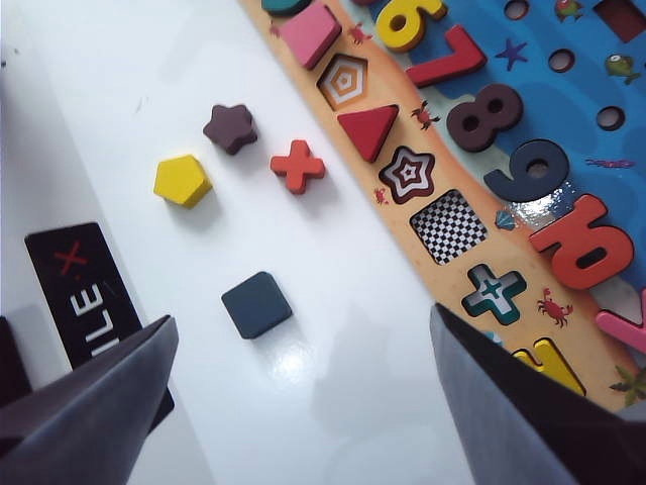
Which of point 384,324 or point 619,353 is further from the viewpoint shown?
point 384,324

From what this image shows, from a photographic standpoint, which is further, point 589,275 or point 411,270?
point 411,270

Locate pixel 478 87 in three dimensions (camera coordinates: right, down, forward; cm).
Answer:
(6.8, -7.0, 20.9)

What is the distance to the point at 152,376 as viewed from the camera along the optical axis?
0.102 m

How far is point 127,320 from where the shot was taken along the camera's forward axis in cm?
29.3

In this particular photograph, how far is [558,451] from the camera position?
2.49 inches

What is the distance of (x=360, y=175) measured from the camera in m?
0.235

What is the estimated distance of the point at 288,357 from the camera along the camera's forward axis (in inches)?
10.09

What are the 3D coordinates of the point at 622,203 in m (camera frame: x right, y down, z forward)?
(0.118, -0.015, 0.185)

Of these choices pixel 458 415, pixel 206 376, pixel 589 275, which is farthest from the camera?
pixel 206 376

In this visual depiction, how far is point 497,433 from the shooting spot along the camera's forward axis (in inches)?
3.16

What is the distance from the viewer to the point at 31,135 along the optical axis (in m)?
0.321

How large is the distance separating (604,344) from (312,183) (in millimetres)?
155

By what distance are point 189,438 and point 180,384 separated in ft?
0.101

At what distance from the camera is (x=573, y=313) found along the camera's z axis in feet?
0.638

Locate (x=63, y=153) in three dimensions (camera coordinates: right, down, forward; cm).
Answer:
(-17.9, -5.9, 31.0)

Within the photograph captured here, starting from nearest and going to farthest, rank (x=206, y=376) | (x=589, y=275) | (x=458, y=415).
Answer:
(x=458, y=415) < (x=589, y=275) < (x=206, y=376)

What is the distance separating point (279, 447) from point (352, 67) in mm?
205

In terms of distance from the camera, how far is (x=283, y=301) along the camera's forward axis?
0.245m

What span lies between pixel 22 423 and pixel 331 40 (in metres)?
0.221

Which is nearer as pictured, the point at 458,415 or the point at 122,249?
the point at 458,415

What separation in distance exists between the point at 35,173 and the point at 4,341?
117 mm

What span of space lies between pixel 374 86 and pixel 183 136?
0.122m
